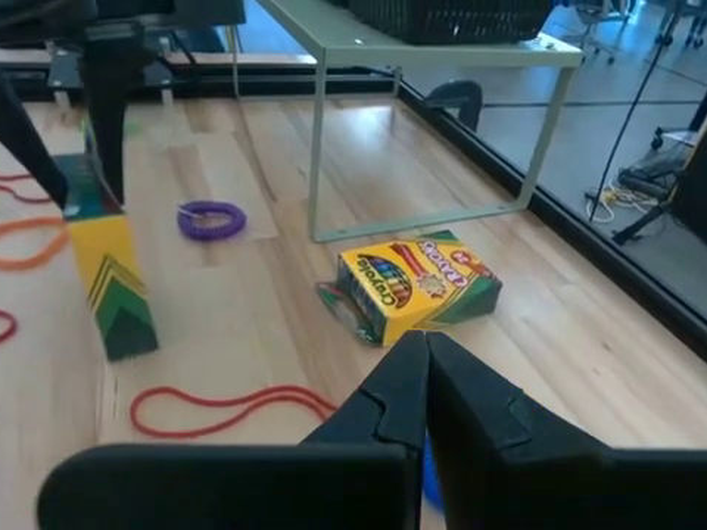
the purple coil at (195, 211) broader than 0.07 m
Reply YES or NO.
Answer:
NO
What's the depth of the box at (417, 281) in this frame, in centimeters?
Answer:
about 33.0 cm
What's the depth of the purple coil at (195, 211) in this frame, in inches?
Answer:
about 15.6 in
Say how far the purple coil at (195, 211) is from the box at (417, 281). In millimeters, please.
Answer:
about 200 mm
